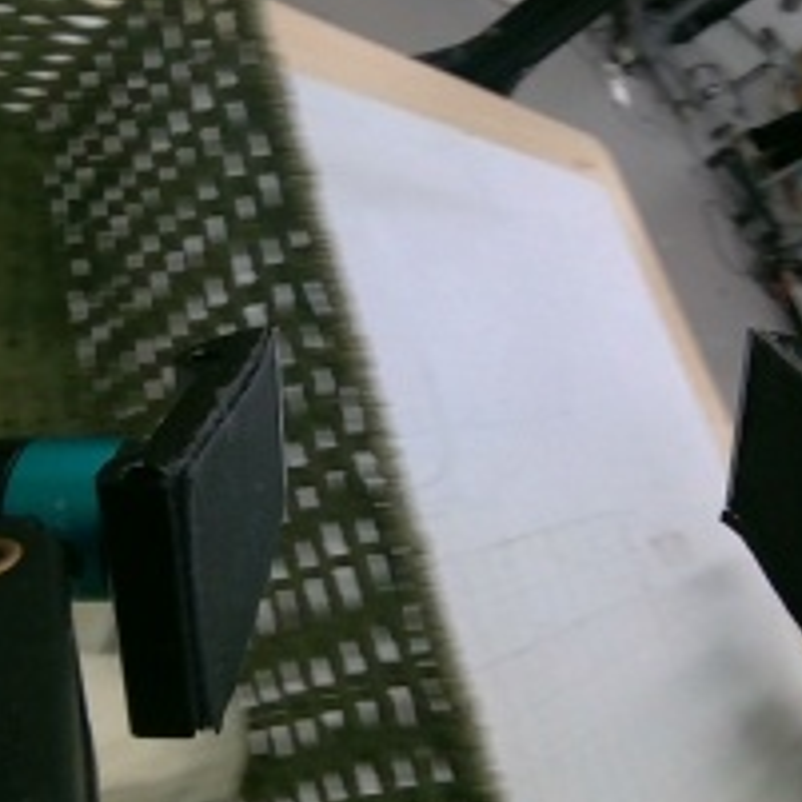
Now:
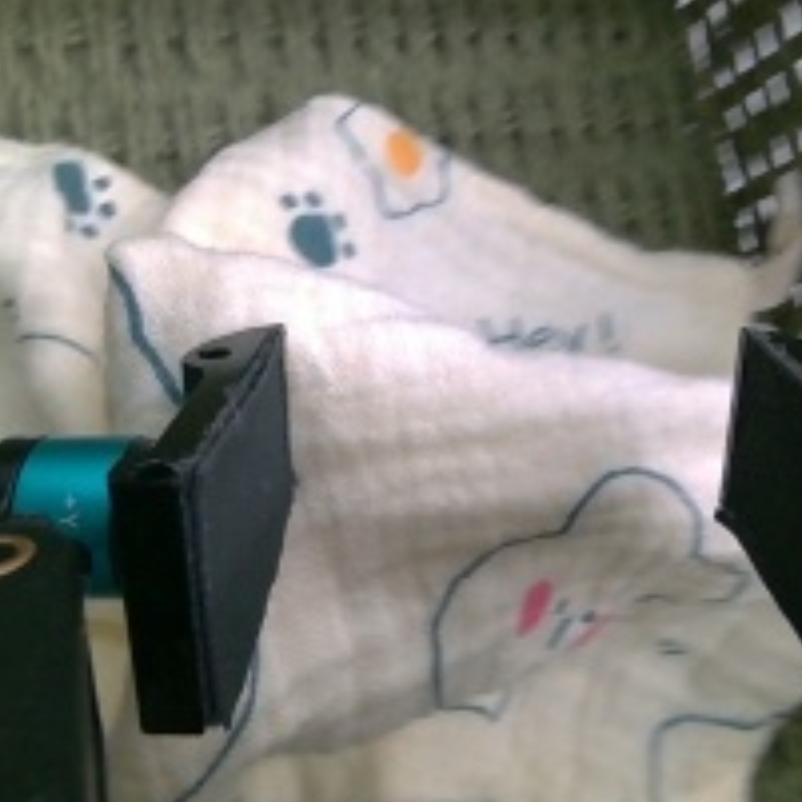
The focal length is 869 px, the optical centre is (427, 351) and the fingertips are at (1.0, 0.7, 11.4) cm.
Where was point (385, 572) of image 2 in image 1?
out of view
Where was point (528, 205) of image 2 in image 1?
out of view
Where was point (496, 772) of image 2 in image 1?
out of view
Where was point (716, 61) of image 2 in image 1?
[101, 368]
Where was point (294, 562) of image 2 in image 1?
out of view
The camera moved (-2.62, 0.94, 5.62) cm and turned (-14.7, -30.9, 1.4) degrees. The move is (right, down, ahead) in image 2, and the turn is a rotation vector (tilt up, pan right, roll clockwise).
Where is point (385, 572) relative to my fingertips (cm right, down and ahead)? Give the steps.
Match in image 1: out of view, so can't triangulate
Estimated depth ≈ 14.1 cm
Right of the camera = (x - centre x) * depth / focal length = (385 - 427) * 14.1 / 869 = -0.7 cm
Down from the camera = (y - centre y) * depth / focal length = (572 - 351) * 14.1 / 869 = 3.6 cm
Offset = (right, down, depth) - fingertips = (-0.7, 3.6, 14.1) - (1.0, 0.7, 11.4) = (-1.7, 2.9, 2.7) cm
Between the fingers? no
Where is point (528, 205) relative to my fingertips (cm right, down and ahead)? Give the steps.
Match in image 1: out of view, so can't triangulate
Estimated depth ≈ 19.9 cm
Right of the camera = (x - centre x) * depth / focal length = (528 - 427) * 19.9 / 869 = 2.3 cm
Down from the camera = (y - centre y) * depth / focal length = (205 - 351) * 19.9 / 869 = -3.3 cm
Offset = (right, down, depth) - fingertips = (2.3, -3.3, 19.9) - (1.0, 0.7, 11.4) = (1.3, -4.0, 8.5) cm
Between the fingers? no
